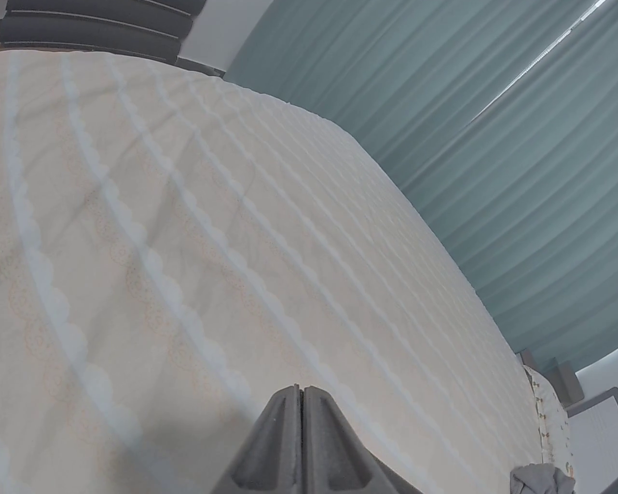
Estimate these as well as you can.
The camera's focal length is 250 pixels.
Give the depth of the spot at (258,361) relative to the camera.
Answer:
187mm
Quick one: depth of the spot at (414,189)?
Answer:
1377mm
the depth at the spot at (483,408)?
Answer:
403mm
Which one is closer to the lens, the spot at (128,164) or the spot at (102,218), in this image?
Answer:
the spot at (102,218)
Quick check: how far is the spot at (483,408) from the spot at (254,340)?
Answer:
539mm
